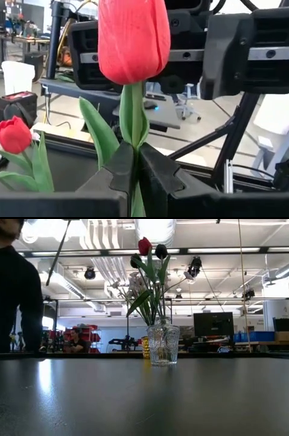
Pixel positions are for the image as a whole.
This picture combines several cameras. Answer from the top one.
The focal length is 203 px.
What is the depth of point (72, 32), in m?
0.173
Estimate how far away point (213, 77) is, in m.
0.144
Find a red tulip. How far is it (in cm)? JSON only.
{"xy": [134, 40], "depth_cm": 8.2}
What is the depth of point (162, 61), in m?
0.088
